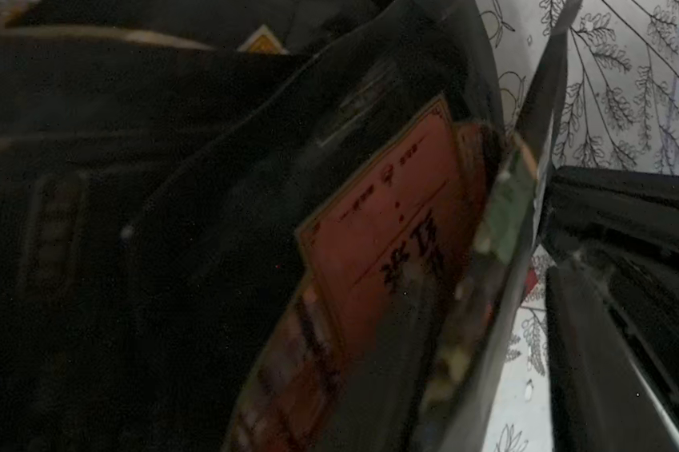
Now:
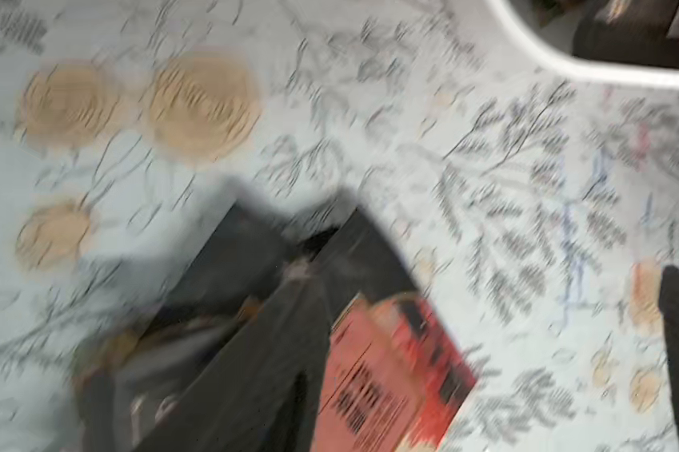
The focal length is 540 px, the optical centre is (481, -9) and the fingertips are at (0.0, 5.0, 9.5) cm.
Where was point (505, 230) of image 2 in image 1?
[608, 85]
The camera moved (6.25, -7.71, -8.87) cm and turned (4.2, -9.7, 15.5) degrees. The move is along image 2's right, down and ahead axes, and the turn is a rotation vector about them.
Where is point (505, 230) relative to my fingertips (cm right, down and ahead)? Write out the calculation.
In image 1: (608, 85)
Lens distortion: small
Without the rotation = (608, 85) rotated by (-4.2, 9.7, -15.5) degrees = (739, 80)
Shift in x = 739 - 505 = 234 px
Pixels from centre = 739 - 481 = 258 px
Depth = (focal length * move right - pixels from centre * move ahead) / shift = (540 * 6.25 - 258 * (-8.87)) / 234 = (3375 - (-2288.46)) / 234 = 5663.46 / 234 = 24.2 cm
Right of the camera ≈ 1.1 cm
Down from the camera ≈ 10.1 cm
Offset = (right, down, depth) - fingertips = (1.1, 10.1, 24.2) - (0.0, 5.0, 9.5) = (1.1, 5.1, 14.7) cm
Would closing now pinch that exact spot? no
